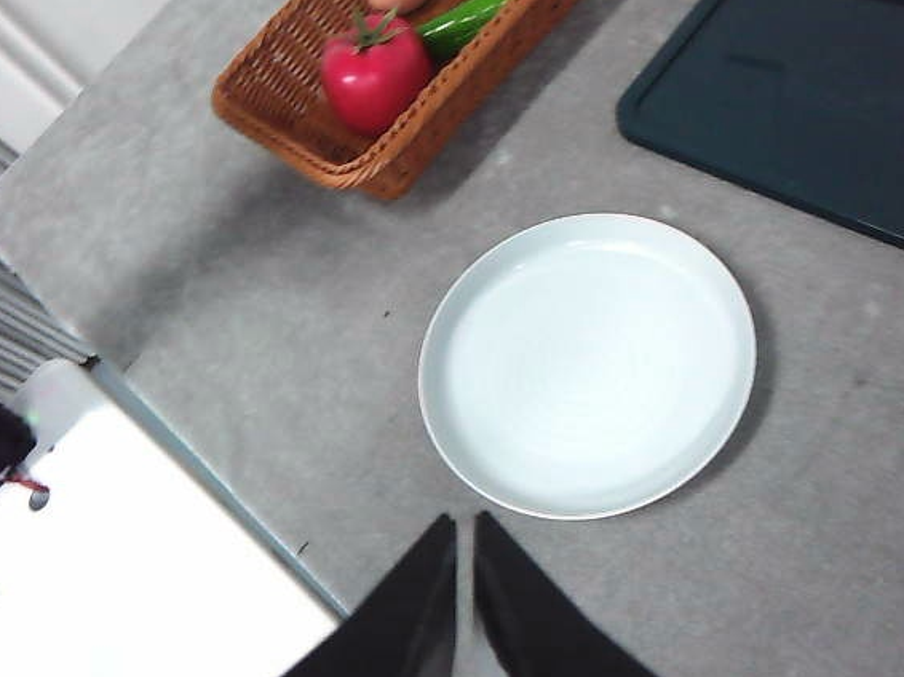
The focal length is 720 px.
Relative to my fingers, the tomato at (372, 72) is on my left.
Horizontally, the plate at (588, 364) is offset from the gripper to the right.
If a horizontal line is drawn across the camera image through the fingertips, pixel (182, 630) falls below it.
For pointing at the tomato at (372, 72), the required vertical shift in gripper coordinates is up.
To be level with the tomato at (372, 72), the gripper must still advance 39.6 cm.
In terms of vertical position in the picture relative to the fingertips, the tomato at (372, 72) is further up.
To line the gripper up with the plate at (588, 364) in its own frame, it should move 7.1 cm to the right and 7.6 cm down.
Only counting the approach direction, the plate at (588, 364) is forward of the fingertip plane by 27.4 cm.
